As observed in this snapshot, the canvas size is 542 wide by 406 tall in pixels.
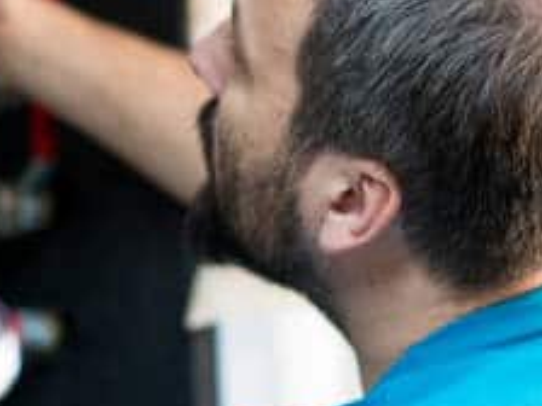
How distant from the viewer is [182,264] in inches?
50.8

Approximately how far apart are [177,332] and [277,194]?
0.87 ft

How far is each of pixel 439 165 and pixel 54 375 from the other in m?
0.48

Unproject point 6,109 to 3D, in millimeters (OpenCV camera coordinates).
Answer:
(-216, -76, 1429)

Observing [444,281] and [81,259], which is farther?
[81,259]

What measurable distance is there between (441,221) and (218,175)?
0.15 meters

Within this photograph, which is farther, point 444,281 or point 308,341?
point 308,341

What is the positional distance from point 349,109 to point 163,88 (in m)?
0.33

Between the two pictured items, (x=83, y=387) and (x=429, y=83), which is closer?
(x=429, y=83)

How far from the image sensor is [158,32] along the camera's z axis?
4.39ft

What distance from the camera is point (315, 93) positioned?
1.02 meters

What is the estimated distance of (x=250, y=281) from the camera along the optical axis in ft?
4.41

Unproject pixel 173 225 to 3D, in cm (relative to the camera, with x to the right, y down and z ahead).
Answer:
(-7, 2, 132)

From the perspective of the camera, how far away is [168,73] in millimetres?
1319

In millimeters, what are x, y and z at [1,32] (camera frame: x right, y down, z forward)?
(-206, -130, 1331)

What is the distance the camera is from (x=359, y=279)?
107 centimetres

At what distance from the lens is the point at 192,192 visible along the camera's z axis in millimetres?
1299

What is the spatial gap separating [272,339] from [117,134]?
0.20 m

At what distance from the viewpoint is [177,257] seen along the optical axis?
1.30m

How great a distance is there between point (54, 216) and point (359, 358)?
375mm

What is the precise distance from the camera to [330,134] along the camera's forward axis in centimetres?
102
